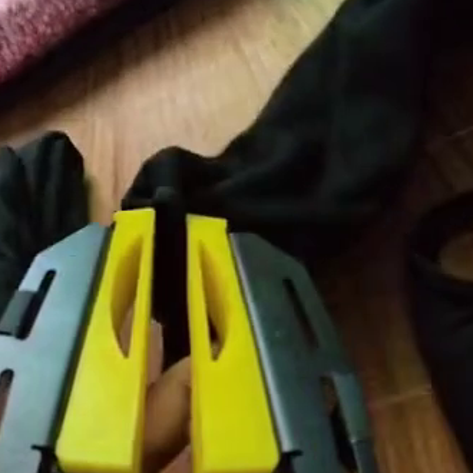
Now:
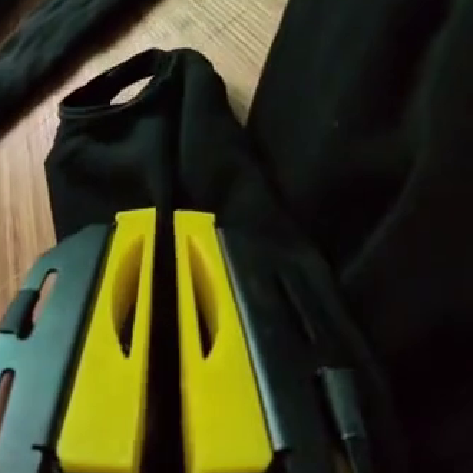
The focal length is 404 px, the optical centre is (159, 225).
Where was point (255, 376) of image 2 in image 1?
moved
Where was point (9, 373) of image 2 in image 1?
on the gripper
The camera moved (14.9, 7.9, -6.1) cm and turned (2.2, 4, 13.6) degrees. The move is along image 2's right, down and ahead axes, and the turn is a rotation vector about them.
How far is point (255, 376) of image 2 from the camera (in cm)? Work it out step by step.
Match in image 1: it moved, so can't triangulate
Depth ≈ 7.5 cm
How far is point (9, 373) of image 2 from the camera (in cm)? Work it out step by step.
Match in image 1: it moves with the camera, so can't triangulate
Depth ≈ 7.5 cm
